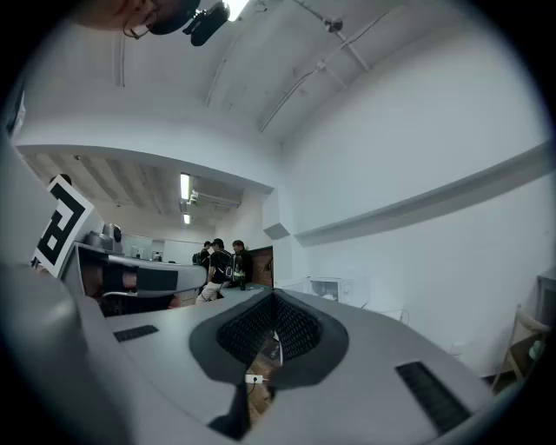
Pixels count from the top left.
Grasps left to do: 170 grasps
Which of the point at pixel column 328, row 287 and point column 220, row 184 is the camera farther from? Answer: Point column 220, row 184
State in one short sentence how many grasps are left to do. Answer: There are 170 grasps left to do.
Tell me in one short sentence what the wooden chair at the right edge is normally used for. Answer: It is normally used for sitting on.
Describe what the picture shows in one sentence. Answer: A fisheye view from a gripper shows a white-walled room with exposed pipes on the ceiling, a black-and-white square marker on the left, and a few people in dark clothes in the background.
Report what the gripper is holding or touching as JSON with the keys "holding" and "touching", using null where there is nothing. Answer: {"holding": null, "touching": null}
